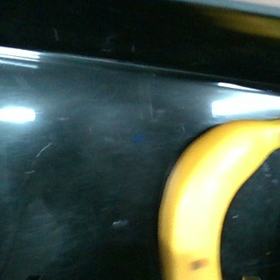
the curved yellow banana at pixel (201,243) range from camera = 19 centimetres
depth of the spot at (34,139) = 23 centimetres
est. distance the curved yellow banana at pixel (201,243) to the spot at (138,156) = 7 centimetres
the spot at (138,156) observed depth = 23 centimetres
